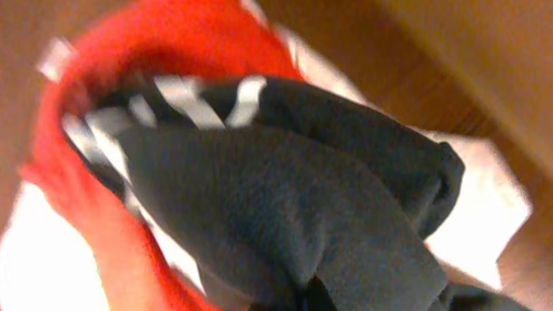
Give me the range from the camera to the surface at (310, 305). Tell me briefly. About 7 centimeters.
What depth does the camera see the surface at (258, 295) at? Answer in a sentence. The camera is 8 centimeters from the surface at (258, 295).
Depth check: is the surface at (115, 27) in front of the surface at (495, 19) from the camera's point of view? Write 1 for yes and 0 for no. 0
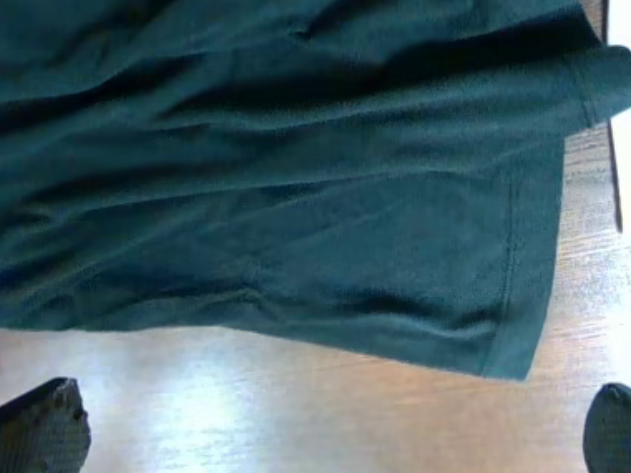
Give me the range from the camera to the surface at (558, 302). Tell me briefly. About 28 centimeters.
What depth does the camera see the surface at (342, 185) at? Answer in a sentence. The camera is 28 centimeters from the surface at (342, 185).
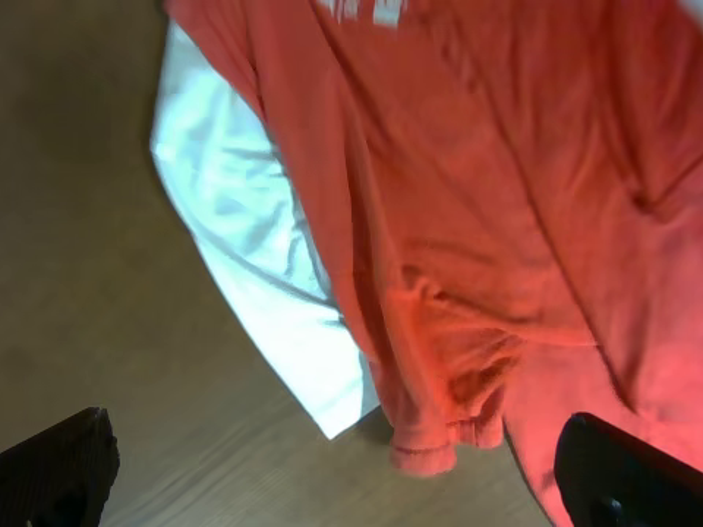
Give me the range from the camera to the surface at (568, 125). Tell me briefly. About 28 centimeters.
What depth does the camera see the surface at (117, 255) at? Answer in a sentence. The camera is 30 centimeters from the surface at (117, 255).
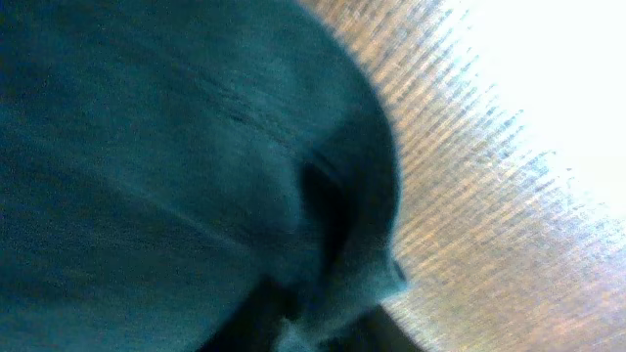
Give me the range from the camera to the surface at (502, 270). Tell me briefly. About 9 centimeters.
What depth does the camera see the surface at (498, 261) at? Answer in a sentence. The camera is 9 centimeters from the surface at (498, 261).
